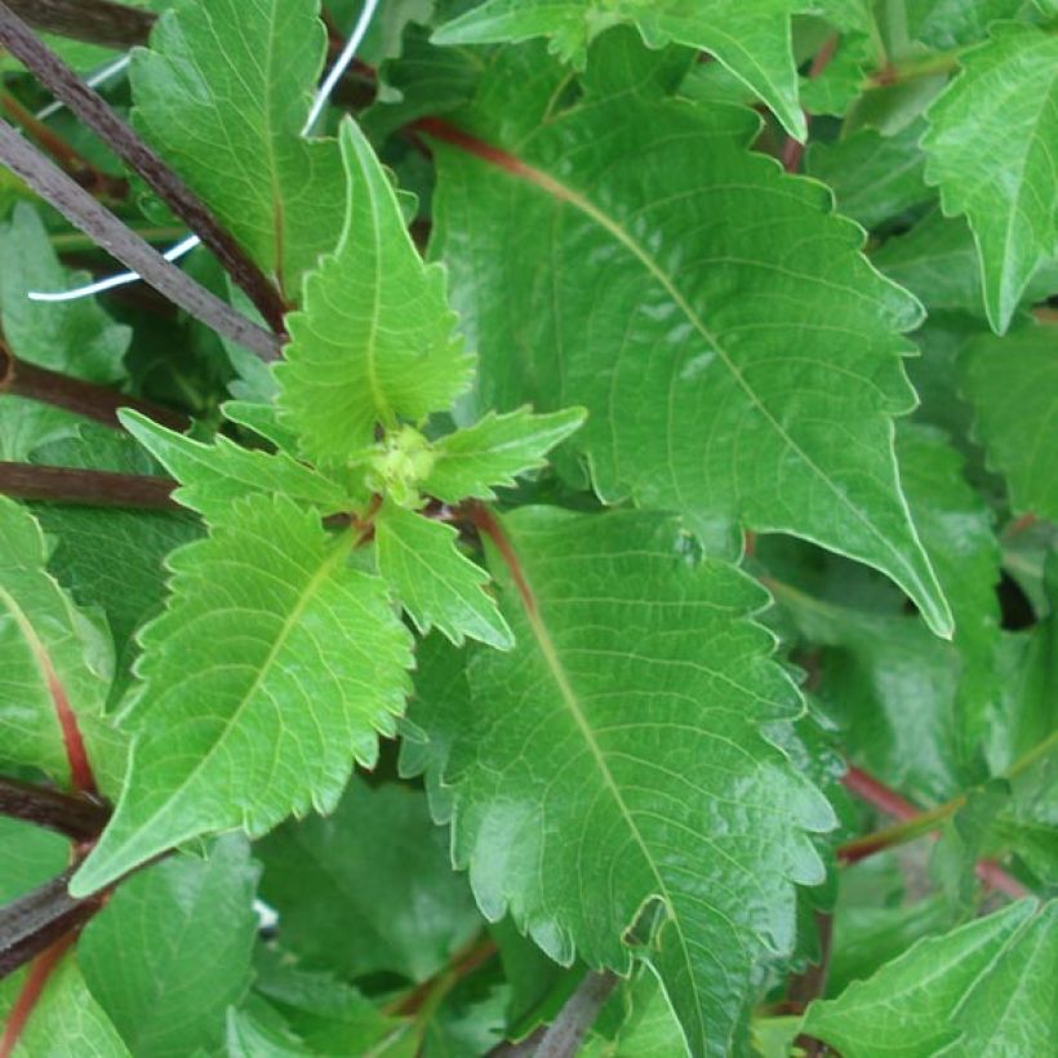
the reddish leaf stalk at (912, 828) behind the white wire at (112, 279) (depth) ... 5.9 centimetres.
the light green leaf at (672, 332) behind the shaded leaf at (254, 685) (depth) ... 5.4 centimetres.
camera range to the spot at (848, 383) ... 36.6 centimetres.
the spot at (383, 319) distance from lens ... 32.5 centimetres.
